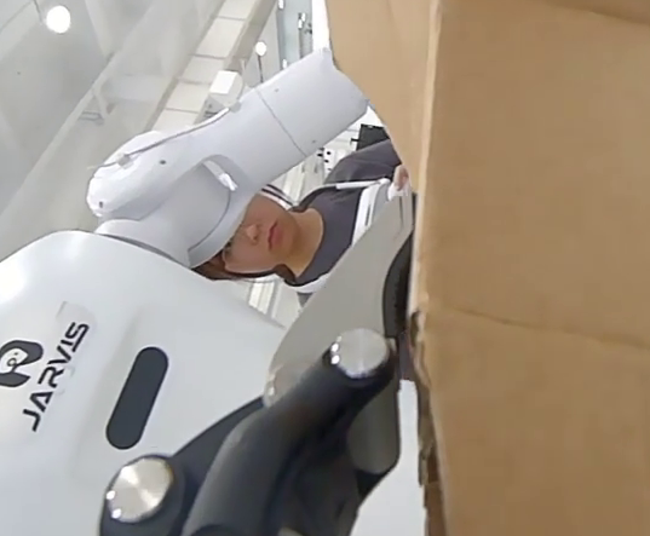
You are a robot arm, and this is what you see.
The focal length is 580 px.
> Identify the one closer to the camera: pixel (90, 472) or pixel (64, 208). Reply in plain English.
For pixel (90, 472) versus pixel (64, 208), closer to the camera is pixel (90, 472).
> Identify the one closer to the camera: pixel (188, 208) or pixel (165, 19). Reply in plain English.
For pixel (188, 208) versus pixel (165, 19), closer to the camera is pixel (188, 208).
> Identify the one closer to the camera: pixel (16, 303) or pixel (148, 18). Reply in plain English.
For pixel (16, 303) versus pixel (148, 18), closer to the camera is pixel (16, 303).
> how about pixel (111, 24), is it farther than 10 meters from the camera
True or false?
False.
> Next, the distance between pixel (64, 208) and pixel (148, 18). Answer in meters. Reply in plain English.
distance from pixel (64, 208) to pixel (148, 18) is roughly 2.14 meters
